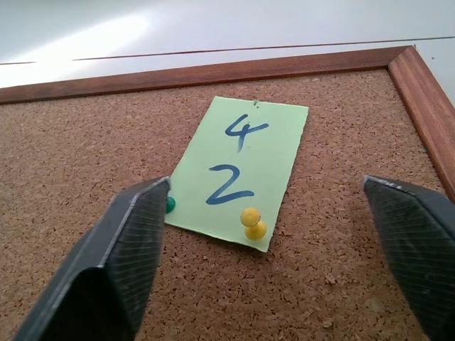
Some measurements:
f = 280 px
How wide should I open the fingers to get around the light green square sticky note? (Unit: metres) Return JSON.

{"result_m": 0.052}

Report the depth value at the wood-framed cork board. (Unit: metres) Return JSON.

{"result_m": 0.094}

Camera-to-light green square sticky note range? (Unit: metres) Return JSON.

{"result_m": 0.130}

